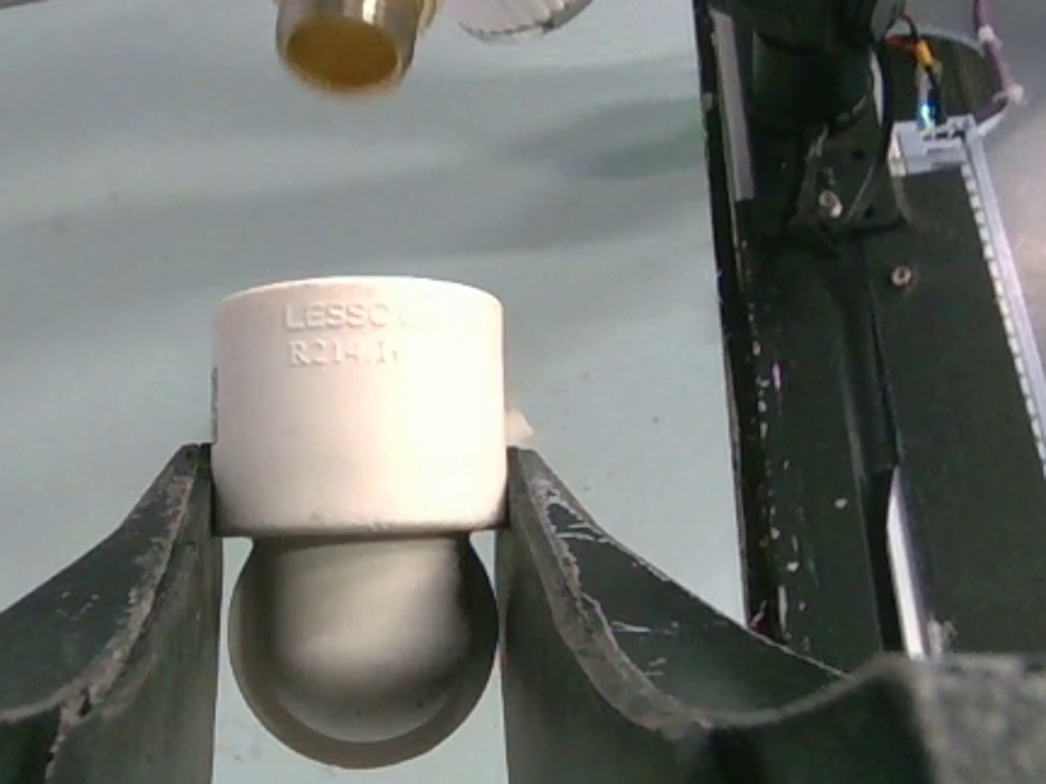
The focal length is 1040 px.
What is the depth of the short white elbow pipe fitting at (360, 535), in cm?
12.0
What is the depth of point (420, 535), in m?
0.118
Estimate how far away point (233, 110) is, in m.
0.747
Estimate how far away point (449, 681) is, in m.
0.119
